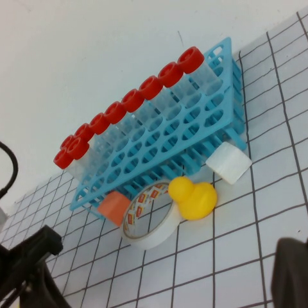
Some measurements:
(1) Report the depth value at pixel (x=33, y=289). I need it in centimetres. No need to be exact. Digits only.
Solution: 32
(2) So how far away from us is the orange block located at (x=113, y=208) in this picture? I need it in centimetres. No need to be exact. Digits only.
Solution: 47
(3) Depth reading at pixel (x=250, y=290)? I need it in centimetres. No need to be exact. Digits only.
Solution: 31
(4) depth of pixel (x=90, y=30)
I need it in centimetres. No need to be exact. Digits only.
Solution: 59
